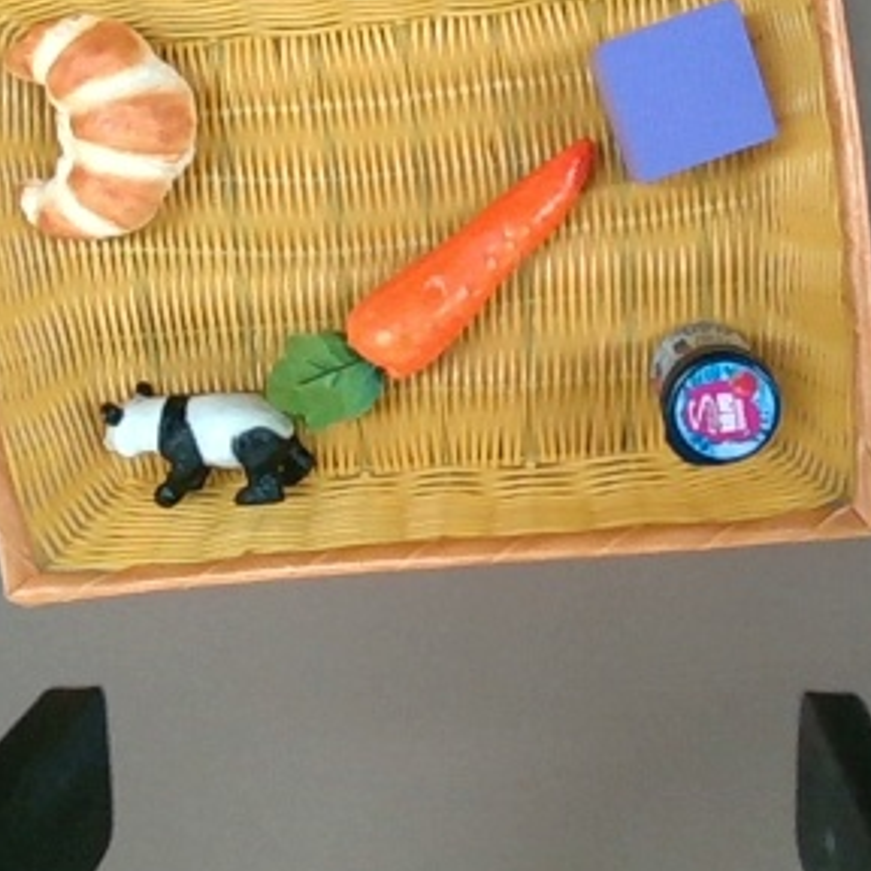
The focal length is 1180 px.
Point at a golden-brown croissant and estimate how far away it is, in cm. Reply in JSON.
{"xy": [125, 107], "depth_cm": 50.1}
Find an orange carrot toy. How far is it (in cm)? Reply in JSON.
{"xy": [412, 319], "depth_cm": 52.2}
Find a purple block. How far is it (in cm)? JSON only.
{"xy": [681, 86], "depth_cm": 48.4}
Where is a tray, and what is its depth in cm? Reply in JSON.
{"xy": [385, 65], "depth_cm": 54.6}
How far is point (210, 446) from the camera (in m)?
0.542
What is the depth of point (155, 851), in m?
0.603
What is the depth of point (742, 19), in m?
0.524
